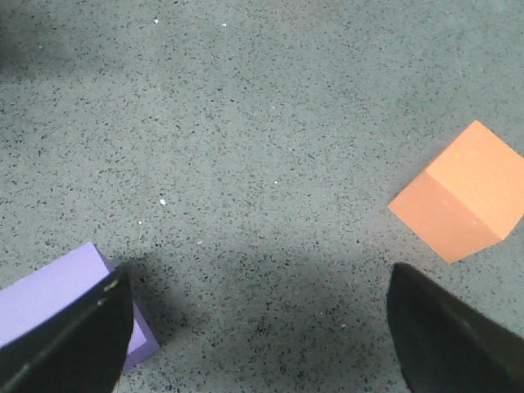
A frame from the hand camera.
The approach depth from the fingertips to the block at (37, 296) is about 7 centimetres.
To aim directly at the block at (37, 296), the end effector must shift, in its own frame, down.
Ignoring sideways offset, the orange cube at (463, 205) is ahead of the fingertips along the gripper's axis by 13 centimetres.
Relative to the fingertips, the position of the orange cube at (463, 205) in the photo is higher.
